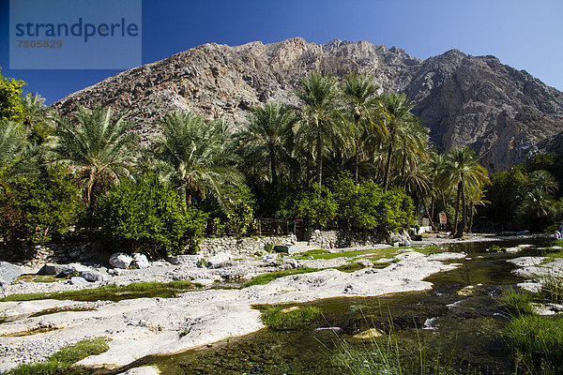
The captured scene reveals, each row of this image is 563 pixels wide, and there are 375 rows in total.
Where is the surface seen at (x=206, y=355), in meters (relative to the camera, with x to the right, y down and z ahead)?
(-1.36, 3.07, 5.59)

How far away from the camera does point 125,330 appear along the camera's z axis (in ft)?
22.8

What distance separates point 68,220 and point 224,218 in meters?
10.6

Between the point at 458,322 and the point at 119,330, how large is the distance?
7.64 meters

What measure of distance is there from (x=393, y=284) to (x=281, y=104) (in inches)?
947

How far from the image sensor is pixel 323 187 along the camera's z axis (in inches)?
1177

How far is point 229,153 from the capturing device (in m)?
30.5

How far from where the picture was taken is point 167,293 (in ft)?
38.8

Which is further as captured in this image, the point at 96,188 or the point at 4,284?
the point at 96,188

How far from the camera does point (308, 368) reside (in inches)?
194

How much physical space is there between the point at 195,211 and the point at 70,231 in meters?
7.68

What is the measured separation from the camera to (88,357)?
5449 mm

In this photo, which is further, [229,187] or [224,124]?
[224,124]

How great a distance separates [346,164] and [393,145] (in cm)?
599

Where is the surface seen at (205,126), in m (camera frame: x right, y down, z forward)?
(-6.30, -5.13, 25.59)

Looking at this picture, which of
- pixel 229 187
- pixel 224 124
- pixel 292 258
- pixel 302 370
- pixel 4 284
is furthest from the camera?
pixel 224 124

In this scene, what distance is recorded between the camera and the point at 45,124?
120 feet

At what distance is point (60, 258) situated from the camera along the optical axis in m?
18.4

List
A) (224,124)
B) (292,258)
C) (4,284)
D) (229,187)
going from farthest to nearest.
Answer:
(224,124)
(229,187)
(292,258)
(4,284)

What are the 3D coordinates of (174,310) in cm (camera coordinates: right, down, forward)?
(-298, 345, 859)

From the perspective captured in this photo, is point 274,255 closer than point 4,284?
No

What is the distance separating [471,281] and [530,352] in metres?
8.07

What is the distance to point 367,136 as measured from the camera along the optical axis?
3350 cm
